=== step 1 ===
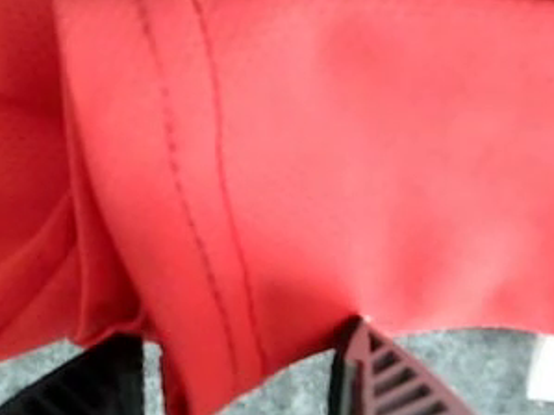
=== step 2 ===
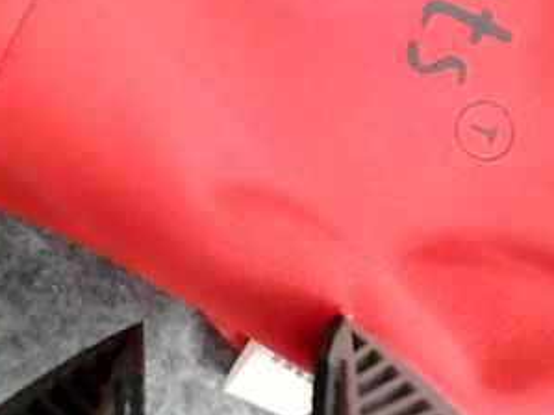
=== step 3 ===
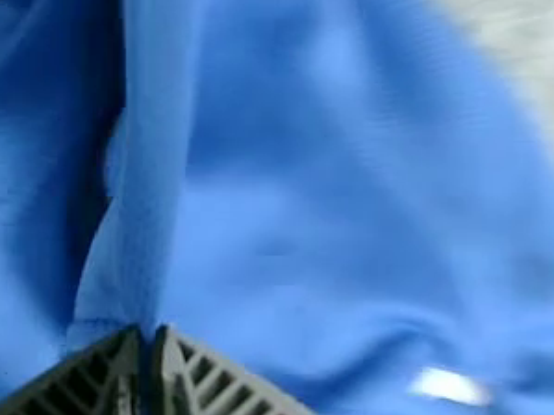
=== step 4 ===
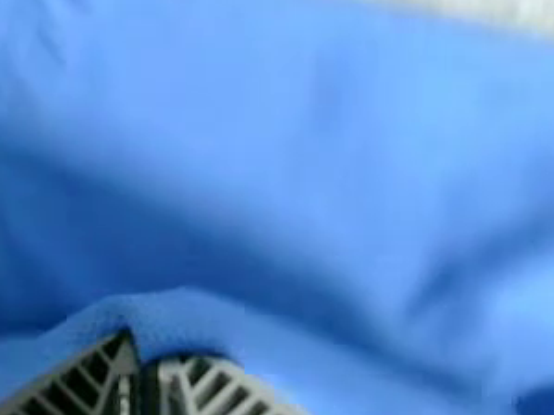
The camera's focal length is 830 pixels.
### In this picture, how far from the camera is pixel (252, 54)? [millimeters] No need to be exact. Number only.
213

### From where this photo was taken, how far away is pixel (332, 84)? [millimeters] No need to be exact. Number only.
214

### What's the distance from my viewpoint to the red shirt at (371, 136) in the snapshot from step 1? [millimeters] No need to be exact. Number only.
121

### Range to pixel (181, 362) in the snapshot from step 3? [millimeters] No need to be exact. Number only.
120

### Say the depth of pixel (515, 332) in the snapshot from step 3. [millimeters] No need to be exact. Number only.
206

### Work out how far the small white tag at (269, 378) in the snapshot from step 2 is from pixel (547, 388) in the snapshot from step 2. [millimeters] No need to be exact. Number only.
45

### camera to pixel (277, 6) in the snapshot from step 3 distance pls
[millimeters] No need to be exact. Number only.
188

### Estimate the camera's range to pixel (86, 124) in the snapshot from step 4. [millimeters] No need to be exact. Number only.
198

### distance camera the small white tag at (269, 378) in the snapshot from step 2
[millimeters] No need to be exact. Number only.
141

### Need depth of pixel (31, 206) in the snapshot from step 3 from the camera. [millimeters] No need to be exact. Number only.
180

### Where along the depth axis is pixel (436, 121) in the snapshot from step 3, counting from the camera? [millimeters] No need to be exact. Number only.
198

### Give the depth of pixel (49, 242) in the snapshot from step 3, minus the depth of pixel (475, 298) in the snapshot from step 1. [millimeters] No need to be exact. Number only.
51

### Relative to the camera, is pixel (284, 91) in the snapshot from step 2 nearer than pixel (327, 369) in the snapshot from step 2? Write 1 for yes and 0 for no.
0

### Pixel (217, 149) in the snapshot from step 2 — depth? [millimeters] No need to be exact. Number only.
129

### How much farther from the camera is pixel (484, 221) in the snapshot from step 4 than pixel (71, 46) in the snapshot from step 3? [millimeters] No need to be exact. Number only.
35

